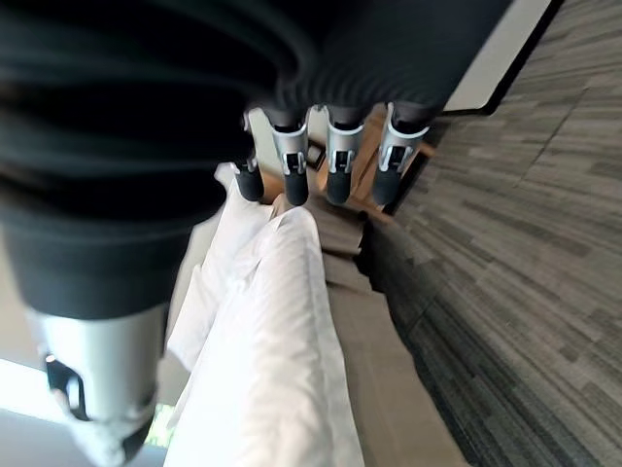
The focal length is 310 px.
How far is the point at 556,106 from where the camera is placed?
2.864 ft

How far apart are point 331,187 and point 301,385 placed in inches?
13.57

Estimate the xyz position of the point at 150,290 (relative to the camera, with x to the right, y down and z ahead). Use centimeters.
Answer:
(-3.8, 1.1, 8.0)

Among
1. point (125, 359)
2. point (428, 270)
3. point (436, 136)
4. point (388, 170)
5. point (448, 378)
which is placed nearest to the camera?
point (125, 359)

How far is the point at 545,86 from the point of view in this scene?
36.98 inches

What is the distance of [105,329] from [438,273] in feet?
3.646

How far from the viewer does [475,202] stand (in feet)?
3.363

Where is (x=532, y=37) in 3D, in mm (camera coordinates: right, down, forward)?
(813, -724, 1048)

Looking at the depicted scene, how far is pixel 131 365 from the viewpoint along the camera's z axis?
3.58 inches

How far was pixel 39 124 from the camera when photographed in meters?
0.050

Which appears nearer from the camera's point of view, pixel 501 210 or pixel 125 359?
pixel 125 359

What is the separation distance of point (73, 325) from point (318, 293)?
61.0 cm

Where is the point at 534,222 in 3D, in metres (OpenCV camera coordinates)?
(0.616, -0.066, 0.798)

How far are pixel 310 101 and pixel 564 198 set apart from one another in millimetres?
935

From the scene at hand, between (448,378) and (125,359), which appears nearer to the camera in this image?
(125,359)

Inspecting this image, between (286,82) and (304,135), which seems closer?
(286,82)

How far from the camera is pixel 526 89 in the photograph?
1021 millimetres

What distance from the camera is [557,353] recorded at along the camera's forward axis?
0.632 metres

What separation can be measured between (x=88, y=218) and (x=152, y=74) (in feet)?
0.096

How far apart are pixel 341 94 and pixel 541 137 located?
3.593ft

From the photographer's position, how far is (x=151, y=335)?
90 millimetres

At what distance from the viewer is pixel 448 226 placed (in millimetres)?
1106

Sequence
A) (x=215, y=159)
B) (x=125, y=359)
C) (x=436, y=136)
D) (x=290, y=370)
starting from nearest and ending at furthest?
(x=215, y=159)
(x=125, y=359)
(x=290, y=370)
(x=436, y=136)
